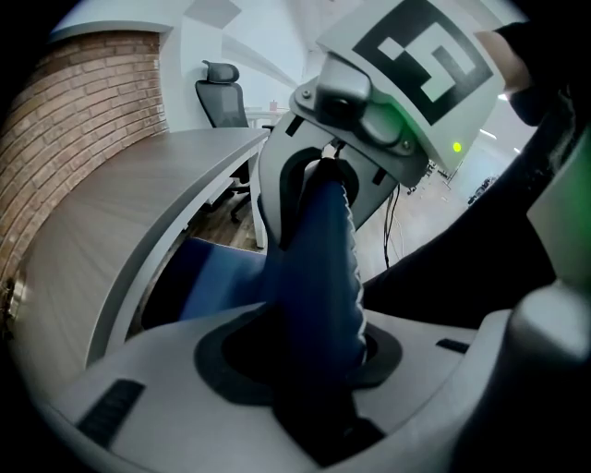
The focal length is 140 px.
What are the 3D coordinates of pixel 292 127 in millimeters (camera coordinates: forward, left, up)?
(84, 2, 76)

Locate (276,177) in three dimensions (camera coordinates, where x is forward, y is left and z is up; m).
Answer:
(0.102, 0.015, 0.044)

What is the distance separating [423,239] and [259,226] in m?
1.773

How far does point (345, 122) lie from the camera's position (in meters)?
0.071

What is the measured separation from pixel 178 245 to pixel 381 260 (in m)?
1.638

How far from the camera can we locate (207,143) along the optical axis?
0.320 m

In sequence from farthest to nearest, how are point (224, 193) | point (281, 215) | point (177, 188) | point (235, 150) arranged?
point (224, 193) → point (235, 150) → point (177, 188) → point (281, 215)

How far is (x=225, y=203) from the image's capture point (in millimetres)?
1231

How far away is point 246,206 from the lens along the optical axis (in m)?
1.241

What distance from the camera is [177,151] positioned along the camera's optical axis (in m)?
0.275

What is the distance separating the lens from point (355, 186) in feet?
0.325

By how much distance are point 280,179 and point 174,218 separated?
17.2cm

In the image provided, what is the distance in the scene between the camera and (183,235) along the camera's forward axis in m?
0.952

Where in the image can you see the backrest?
(319, 269)

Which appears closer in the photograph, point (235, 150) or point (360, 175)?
point (360, 175)

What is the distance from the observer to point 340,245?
0.090 meters

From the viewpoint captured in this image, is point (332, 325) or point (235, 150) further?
point (235, 150)

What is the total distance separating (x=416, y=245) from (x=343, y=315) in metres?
1.709
